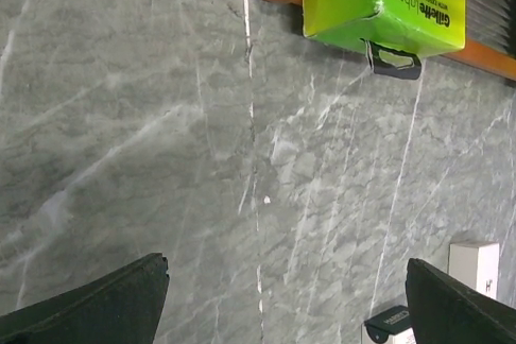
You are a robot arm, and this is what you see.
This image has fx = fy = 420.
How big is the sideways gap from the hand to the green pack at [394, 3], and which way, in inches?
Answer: 2.0 inches right
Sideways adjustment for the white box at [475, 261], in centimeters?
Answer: 18.3 centimeters right
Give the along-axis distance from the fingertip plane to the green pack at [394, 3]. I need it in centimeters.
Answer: roughly 14.0 centimeters
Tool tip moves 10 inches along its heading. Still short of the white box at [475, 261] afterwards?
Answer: no
